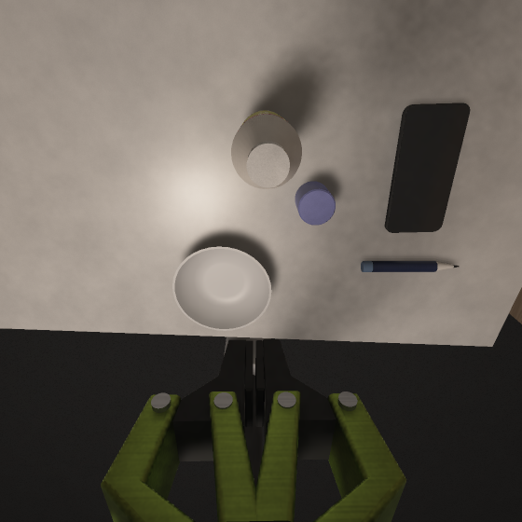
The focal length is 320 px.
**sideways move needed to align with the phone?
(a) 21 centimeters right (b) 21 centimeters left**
(a) 21 centimeters right

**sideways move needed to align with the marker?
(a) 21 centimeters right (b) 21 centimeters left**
(a) 21 centimeters right

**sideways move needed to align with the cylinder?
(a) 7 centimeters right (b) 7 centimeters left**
(a) 7 centimeters right

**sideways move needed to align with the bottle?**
1 centimeter right

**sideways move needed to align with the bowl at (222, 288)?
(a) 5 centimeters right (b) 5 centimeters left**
(b) 5 centimeters left

